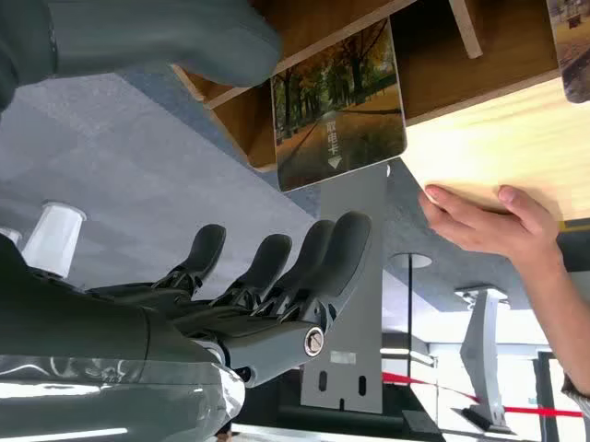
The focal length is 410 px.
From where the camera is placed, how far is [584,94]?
8.2cm

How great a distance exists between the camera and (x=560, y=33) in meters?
0.09

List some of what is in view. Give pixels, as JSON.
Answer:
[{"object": "glossy rectangular card", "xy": [339, 103]}]

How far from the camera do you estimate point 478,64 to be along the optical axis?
10.5 cm

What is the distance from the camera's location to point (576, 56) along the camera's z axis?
0.08 metres

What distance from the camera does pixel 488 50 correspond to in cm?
10.4
